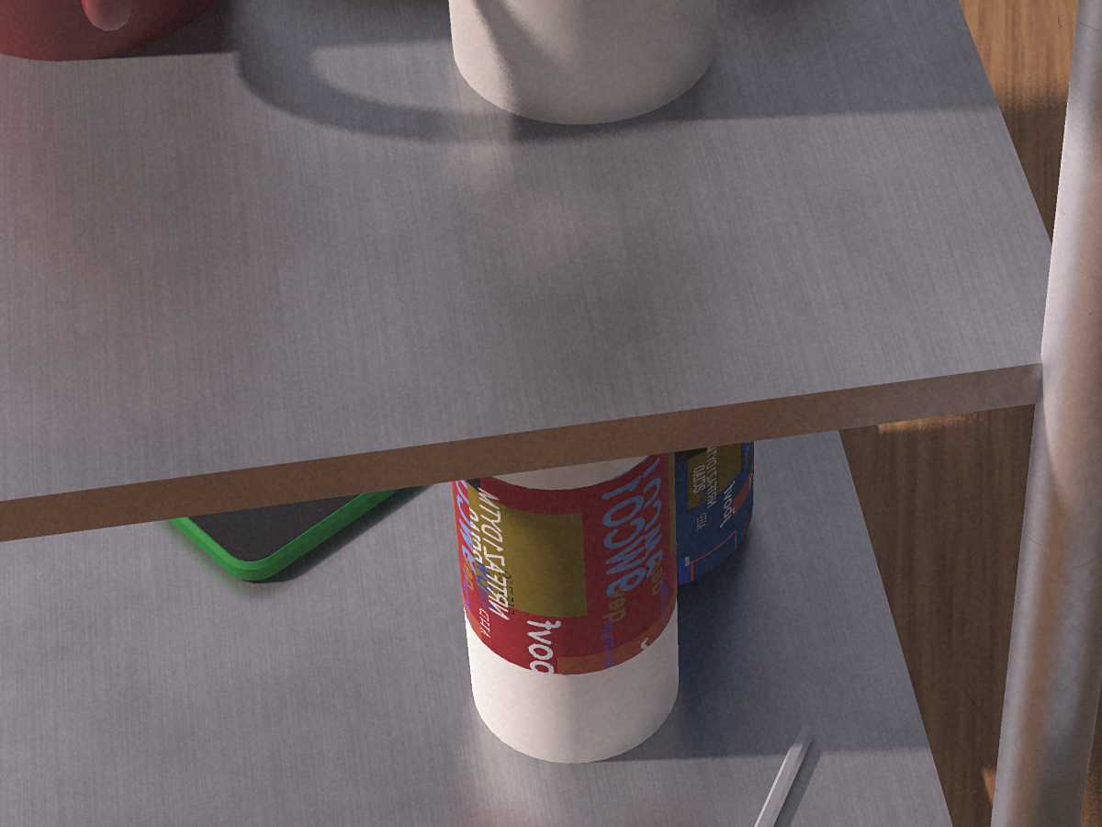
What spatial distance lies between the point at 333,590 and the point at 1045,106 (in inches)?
12.93

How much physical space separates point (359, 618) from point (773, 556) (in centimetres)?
12.5

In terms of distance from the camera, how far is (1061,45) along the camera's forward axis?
106.3cm

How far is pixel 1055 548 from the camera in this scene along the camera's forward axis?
24.40 inches

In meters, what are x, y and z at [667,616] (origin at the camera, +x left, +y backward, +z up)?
(-0.032, -0.815, -0.056)

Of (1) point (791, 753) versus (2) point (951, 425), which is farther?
(2) point (951, 425)

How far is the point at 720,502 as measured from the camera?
2.813 ft

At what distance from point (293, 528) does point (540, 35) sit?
0.294m

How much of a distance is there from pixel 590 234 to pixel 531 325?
0.097ft

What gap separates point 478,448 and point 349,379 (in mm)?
32

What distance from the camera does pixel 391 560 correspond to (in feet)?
2.925

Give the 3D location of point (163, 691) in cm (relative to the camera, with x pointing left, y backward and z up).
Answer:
(11.3, -86.0, -8.1)

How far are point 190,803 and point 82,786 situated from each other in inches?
1.27

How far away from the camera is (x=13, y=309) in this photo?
24.22 inches

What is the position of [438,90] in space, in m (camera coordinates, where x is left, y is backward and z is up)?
(0.025, -0.658, 0.072)

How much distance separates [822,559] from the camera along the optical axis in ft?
2.901

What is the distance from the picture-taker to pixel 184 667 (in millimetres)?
866

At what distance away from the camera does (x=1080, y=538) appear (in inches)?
24.23

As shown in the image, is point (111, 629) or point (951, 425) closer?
point (111, 629)

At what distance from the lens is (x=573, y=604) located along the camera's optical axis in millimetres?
785
